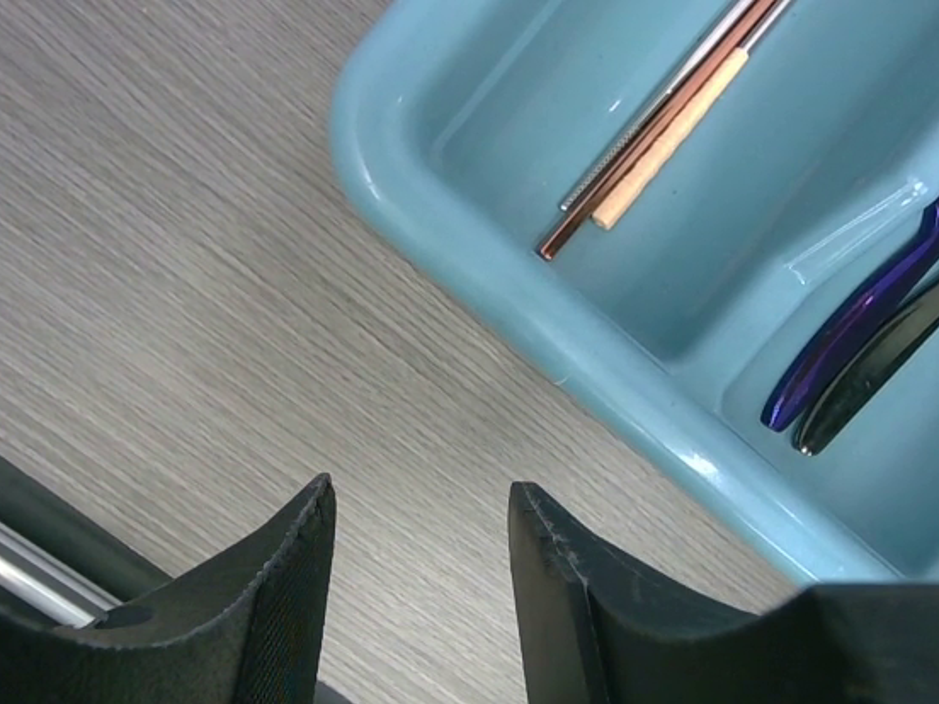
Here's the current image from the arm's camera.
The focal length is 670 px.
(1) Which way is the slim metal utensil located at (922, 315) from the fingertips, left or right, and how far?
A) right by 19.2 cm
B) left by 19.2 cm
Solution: A
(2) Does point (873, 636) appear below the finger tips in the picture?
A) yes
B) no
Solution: A
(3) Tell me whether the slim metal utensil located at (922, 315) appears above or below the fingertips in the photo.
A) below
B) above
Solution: B
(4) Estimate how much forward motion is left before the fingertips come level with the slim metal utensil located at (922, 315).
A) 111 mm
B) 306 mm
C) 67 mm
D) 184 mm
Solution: A
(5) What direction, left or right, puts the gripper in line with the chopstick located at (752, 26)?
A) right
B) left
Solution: A
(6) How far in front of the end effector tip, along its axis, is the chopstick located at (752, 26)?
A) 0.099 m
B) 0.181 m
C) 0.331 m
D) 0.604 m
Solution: B
